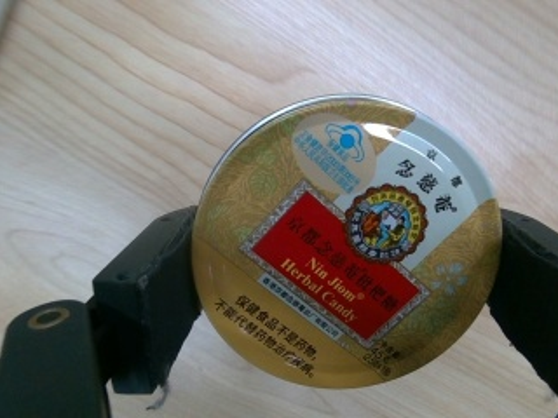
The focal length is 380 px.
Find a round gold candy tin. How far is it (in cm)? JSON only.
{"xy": [347, 232], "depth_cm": 7.1}
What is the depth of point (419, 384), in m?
0.187
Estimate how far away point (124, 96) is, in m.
0.154
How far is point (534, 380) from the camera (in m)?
0.189
